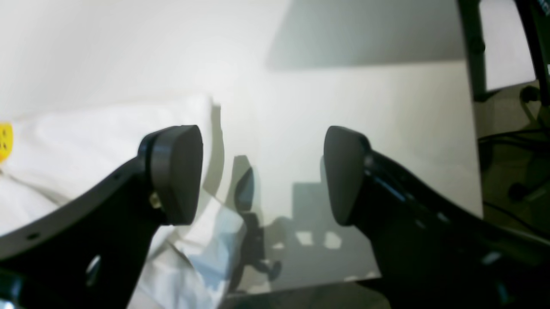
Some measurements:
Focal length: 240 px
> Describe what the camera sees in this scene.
Two dark gripper fingers reach in over a pale tabletop. A crumpled white piece of cloth or similar soft material with a patch of yellow lies on the left, partly behind the left finger. On the right, past the table's edge, there are dark objects and what look like cables.
> The spot at <108, 129> or pixel <381, 180>: which one is nearer the camera?
Pixel <381, 180>
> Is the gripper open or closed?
The gripper is open, with a clear gap between its two fingers.
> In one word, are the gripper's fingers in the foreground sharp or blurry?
Blurry
